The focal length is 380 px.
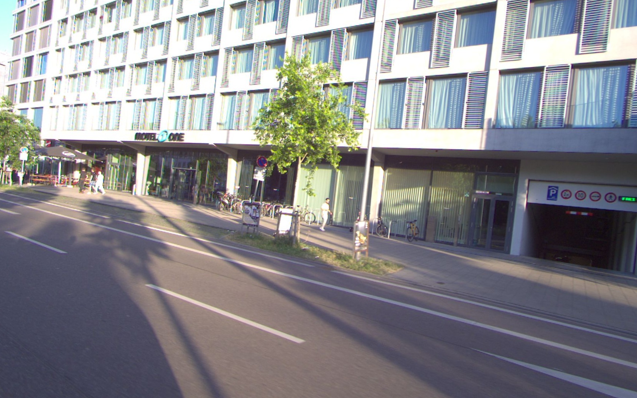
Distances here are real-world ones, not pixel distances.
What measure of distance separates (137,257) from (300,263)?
13.9 feet

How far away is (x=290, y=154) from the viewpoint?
1364 cm

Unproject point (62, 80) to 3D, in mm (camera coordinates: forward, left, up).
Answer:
(38453, 25120, 11140)

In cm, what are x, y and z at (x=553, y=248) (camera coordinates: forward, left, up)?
(3066, -1966, -401)

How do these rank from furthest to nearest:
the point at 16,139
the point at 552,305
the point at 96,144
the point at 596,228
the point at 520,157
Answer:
the point at 96,144 > the point at 596,228 > the point at 16,139 > the point at 520,157 > the point at 552,305

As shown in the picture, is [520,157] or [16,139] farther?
[16,139]

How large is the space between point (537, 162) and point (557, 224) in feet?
60.8

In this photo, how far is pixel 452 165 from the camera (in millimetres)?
18566

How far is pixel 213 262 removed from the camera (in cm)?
887

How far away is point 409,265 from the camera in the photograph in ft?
38.6

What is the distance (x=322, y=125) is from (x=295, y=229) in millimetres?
3369

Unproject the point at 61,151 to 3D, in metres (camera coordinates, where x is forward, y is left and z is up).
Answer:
(34.80, 22.97, 4.03)

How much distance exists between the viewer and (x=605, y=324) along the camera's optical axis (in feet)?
23.7

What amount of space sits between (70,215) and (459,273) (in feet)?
49.7

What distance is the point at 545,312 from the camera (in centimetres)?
771

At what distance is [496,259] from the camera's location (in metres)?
14.5

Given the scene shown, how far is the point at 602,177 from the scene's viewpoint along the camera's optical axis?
1502cm

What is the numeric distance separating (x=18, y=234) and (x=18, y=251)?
2.31m

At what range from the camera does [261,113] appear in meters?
12.6

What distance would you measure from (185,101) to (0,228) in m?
19.4

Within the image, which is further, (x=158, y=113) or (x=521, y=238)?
(x=158, y=113)

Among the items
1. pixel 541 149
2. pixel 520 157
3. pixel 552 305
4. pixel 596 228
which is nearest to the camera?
pixel 552 305

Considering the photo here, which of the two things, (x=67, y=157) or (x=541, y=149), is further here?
(x=67, y=157)
